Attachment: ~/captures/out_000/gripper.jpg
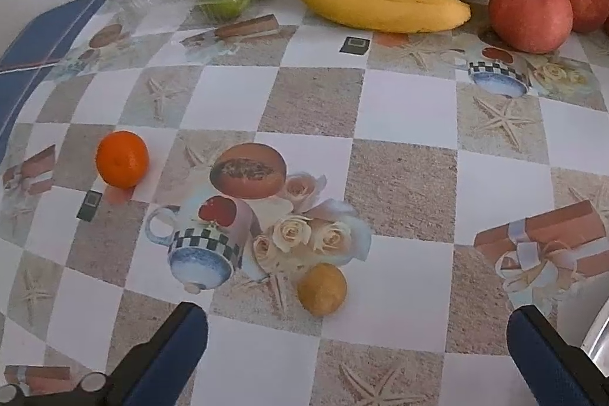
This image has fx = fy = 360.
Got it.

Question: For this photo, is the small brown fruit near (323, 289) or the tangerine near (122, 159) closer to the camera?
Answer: The small brown fruit.

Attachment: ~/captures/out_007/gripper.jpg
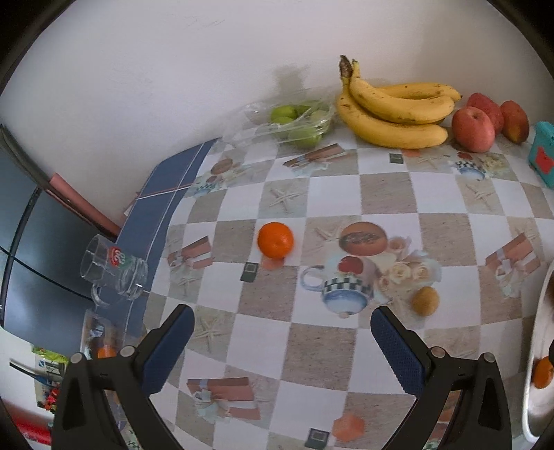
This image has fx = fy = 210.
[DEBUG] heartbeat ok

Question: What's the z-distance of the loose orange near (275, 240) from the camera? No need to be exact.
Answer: 9 inches.

